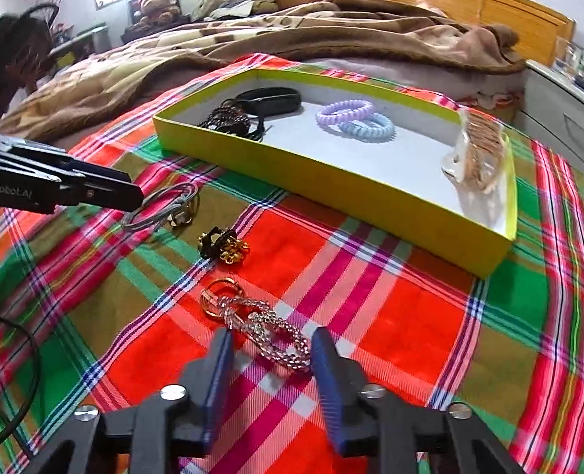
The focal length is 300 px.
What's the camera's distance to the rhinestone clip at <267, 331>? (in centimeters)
12.6 cm
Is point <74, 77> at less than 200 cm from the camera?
Yes
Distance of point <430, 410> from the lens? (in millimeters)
70 mm
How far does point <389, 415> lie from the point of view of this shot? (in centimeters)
6.4 cm
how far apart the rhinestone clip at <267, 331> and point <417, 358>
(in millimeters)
70 mm
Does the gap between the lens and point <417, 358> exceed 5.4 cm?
Yes
